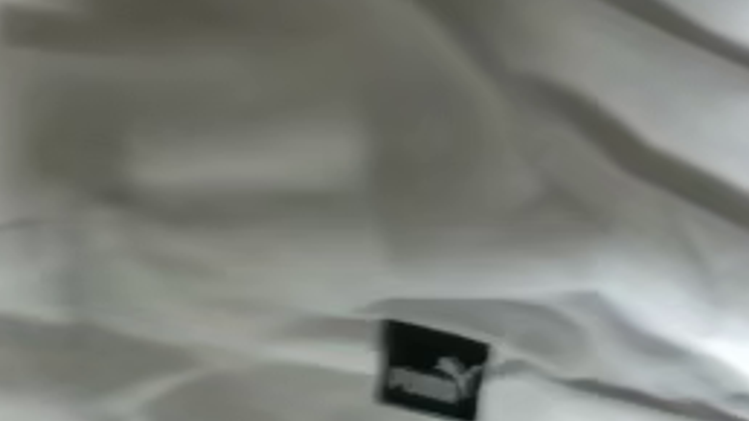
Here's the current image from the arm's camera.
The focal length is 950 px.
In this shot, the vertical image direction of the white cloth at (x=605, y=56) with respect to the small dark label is up.
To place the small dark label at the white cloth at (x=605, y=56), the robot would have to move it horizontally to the right in the image.
